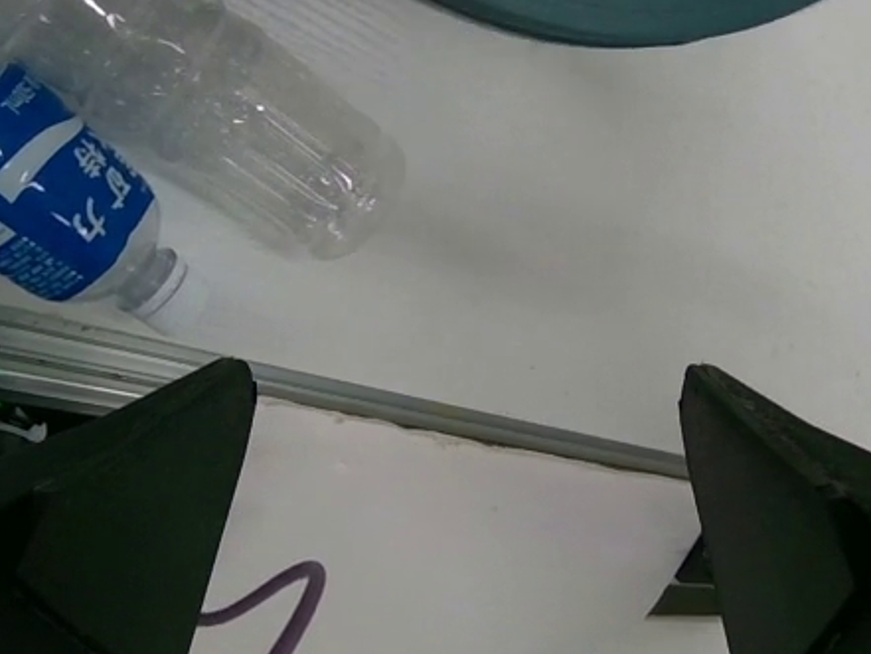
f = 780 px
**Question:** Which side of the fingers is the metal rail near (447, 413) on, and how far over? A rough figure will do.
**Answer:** Maybe 2 cm to the left.

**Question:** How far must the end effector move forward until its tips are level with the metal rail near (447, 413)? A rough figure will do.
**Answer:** 16 cm or so.

